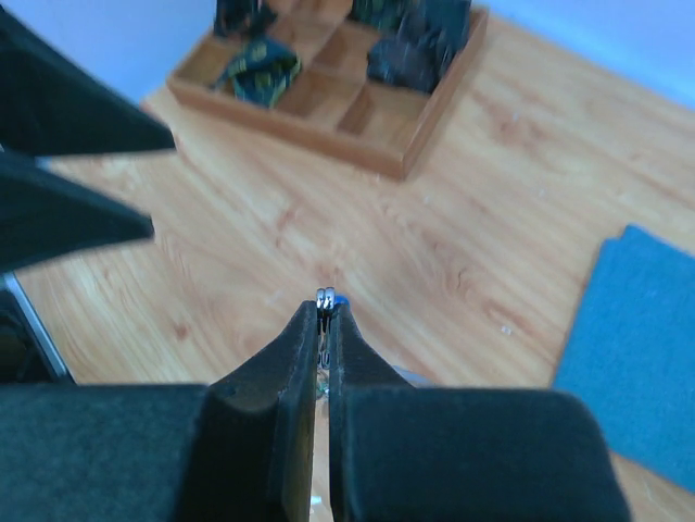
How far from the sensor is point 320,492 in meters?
0.37

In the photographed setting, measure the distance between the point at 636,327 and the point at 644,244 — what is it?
8.7 centimetres

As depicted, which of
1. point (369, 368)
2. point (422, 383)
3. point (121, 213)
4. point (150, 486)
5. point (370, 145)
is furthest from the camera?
point (370, 145)

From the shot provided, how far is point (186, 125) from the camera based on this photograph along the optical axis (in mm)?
581

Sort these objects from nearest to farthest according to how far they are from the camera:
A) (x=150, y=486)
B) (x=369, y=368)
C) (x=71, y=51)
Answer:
1. (x=150, y=486)
2. (x=369, y=368)
3. (x=71, y=51)

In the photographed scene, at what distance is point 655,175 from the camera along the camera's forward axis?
0.45m

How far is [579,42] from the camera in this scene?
21.81 inches

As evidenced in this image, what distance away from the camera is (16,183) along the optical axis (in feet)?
0.46

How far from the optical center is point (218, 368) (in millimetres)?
426

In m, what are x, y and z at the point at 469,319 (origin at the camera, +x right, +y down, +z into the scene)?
(0.123, 0.060, 0.413)

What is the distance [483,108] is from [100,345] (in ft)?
1.73

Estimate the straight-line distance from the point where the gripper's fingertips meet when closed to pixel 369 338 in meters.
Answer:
0.28

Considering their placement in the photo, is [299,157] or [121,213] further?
[299,157]

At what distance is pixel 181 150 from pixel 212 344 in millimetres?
275

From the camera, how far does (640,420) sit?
340mm

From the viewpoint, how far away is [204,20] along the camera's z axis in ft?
2.21

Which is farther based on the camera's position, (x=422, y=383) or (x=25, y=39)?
(x=422, y=383)

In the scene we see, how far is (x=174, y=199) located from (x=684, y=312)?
0.55 metres

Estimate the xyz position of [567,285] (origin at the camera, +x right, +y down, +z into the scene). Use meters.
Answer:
(0.220, 0.027, 0.415)

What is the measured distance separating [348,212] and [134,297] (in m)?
0.26

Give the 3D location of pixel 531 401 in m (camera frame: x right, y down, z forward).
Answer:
(0.015, 0.011, 0.033)

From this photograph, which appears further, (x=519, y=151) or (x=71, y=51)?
(x=71, y=51)

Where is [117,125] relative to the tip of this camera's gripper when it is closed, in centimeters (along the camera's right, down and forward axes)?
(-9.9, -8.1, 4.6)

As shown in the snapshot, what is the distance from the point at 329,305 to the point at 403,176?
0.36 meters

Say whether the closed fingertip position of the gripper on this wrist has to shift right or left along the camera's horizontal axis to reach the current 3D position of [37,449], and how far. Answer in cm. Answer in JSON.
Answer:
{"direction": "left", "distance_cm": 1.6}

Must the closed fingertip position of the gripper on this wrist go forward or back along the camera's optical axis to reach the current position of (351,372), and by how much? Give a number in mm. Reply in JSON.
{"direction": "back", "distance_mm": 64}

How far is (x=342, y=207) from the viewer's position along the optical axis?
490 mm
